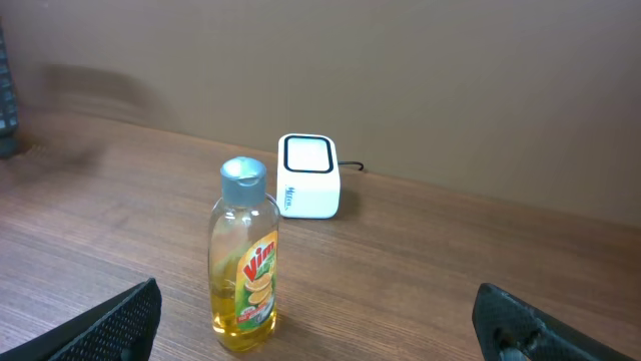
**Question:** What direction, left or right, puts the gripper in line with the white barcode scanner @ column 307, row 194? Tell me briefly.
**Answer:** That's left.

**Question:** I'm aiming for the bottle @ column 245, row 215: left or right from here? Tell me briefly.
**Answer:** That's left.

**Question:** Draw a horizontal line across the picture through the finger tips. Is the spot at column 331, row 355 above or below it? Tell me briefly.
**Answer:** The spot at column 331, row 355 appears below the finger tips in the picture.

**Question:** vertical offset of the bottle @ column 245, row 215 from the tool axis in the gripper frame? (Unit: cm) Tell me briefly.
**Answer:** It's 4.7 cm down in the gripper's frame.

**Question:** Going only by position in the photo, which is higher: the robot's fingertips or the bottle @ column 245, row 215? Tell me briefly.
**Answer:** In the photo, the bottle @ column 245, row 215 appears higher than the robot's fingertips.

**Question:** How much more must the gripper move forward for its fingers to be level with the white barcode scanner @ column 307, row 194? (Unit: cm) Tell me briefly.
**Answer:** Roughly 33.4 cm.

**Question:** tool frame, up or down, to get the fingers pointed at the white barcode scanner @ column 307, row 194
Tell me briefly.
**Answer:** Move the gripper down.

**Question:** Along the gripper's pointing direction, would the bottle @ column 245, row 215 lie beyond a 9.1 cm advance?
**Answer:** Yes.

